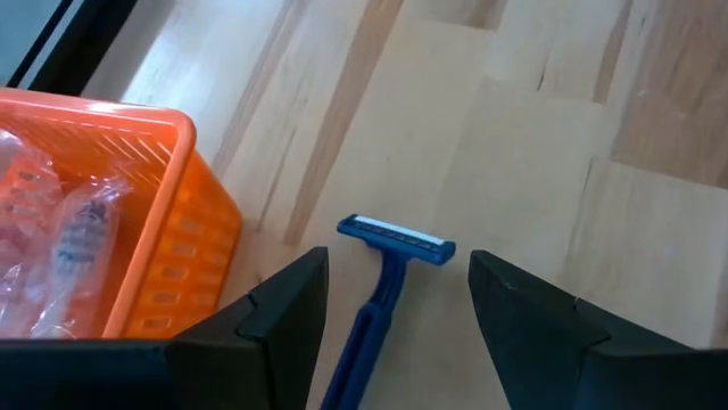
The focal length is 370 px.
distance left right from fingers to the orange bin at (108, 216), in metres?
0.114 metres left
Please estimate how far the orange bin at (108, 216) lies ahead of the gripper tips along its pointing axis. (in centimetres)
3.9 centimetres
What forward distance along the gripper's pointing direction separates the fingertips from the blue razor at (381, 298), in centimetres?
1.3 centimetres
